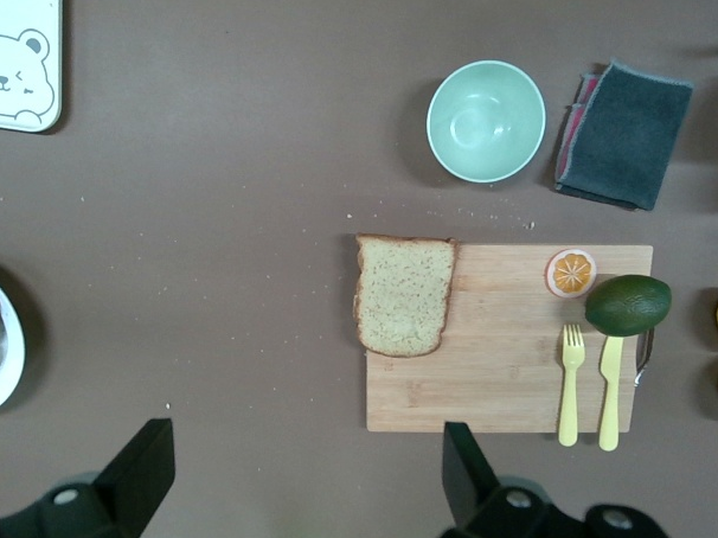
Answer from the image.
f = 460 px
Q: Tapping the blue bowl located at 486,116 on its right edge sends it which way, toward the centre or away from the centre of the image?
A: toward the centre
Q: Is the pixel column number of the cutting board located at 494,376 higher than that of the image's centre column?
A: yes
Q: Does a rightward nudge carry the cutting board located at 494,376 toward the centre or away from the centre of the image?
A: away from the centre
